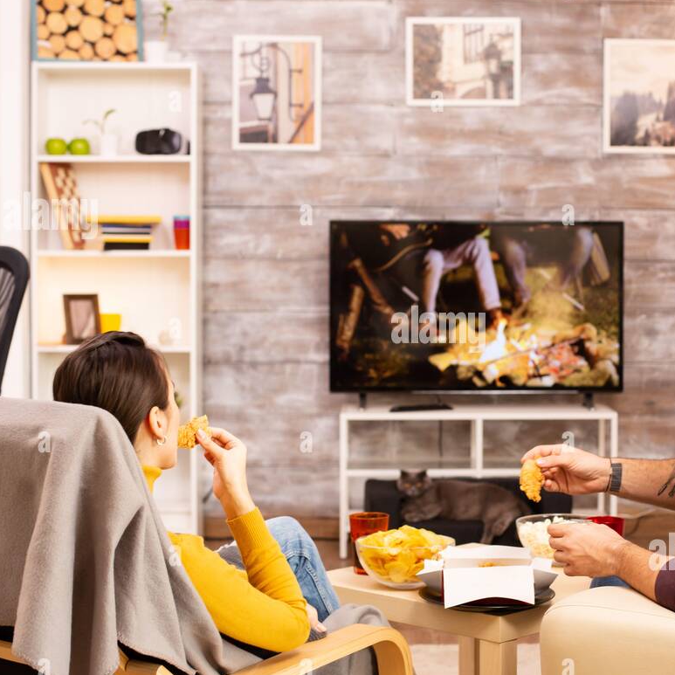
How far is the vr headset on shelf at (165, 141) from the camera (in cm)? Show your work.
Edges: (134, 142), (189, 142)
Actual size ≈ 24.0 cm
Size in pixels = 189 - 134 = 55 px
Focal length ≈ 1080 px
Distance from the camera = focal length · actual size / size in pixels = 1080 · 24.0 / 55 = 471.3 cm
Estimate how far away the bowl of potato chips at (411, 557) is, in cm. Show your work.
Edges: (355, 544), (440, 565)
Actual size ≈ 17.6 cm
Size in pixels = √((440 - 355)² + (565 - 544)²) = 88 px
Distance from the camera = focal length · actual size / size in pixels = 1080 · 17.6 / 88 = 216.0 cm
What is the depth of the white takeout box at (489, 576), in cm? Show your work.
Edges: (442, 577), (534, 573)
Actual size ≈ 17.0 cm
Size in pixels = √((534 - 442)² + (577 - 573)²) = 92 px
Distance from the camera = focal length · actual size / size in pixels = 1080 · 17.0 / 92 = 199.6 cm
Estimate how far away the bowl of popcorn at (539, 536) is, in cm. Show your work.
Edges: (515, 521), (585, 521)
Actual size ≈ 14.3 cm
Size in pixels = 585 - 515 = 70 px
Distance from the camera = focal length · actual size / size in pixels = 1080 · 14.3 / 70 = 220.6 cm
